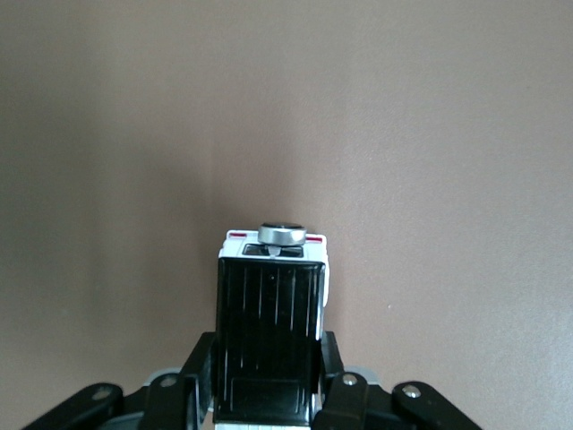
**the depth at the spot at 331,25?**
roughly 17.1 centimetres

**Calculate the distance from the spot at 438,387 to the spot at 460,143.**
roughly 13.0 centimetres

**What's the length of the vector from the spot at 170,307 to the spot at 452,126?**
roughly 17.3 centimetres

